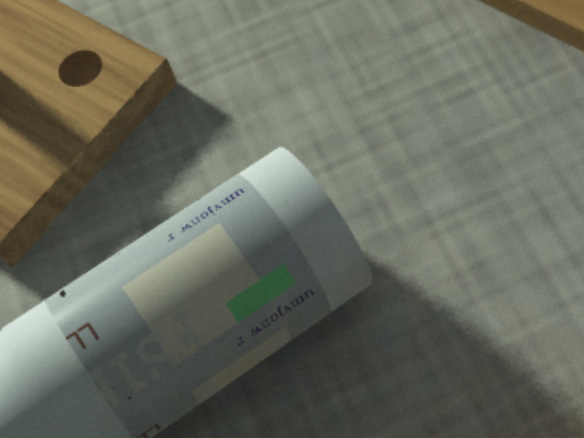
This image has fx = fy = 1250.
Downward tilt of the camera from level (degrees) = 59
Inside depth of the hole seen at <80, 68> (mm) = 7
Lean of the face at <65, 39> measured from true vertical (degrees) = 90
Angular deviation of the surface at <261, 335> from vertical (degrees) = 13
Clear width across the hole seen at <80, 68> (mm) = 16
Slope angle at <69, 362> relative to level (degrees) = 16
